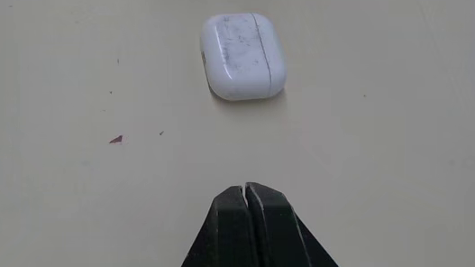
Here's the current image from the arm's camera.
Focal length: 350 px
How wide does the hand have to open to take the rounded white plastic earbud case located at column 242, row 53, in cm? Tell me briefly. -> The rounded white plastic earbud case located at column 242, row 53: about 4.4 cm.
